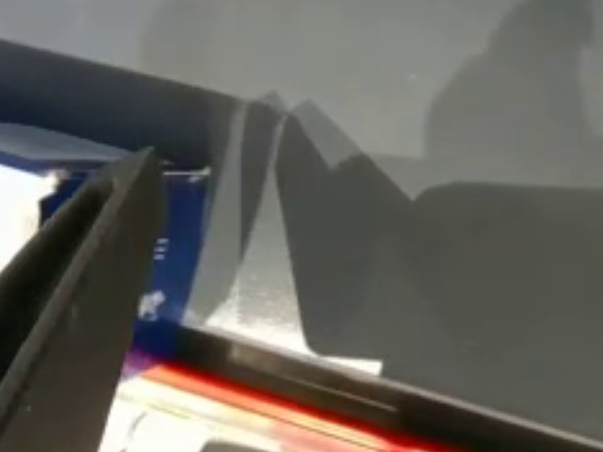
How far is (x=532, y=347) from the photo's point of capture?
6.30 inches

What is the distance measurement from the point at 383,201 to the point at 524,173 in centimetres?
2.9

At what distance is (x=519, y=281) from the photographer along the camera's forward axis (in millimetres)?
161

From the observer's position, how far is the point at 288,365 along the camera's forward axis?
174mm

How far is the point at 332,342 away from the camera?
171mm

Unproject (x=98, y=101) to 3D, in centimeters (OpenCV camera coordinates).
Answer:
(-4.2, -2.7, 18.4)

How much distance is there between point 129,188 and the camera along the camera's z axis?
11.4cm

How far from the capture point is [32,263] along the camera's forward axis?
0.10 meters

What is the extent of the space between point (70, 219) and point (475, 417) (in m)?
0.09

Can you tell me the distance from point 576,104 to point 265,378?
0.278ft

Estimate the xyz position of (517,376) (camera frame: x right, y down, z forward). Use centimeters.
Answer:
(4.3, 3.0, 16.1)

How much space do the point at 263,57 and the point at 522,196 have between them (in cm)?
6.1

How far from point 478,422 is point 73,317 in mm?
95

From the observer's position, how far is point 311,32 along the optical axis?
0.568ft

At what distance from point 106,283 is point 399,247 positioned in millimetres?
75

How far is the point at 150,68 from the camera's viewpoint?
0.596 feet

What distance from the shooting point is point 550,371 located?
0.16 meters

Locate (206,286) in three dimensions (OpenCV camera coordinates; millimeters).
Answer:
(-19, 12, 177)
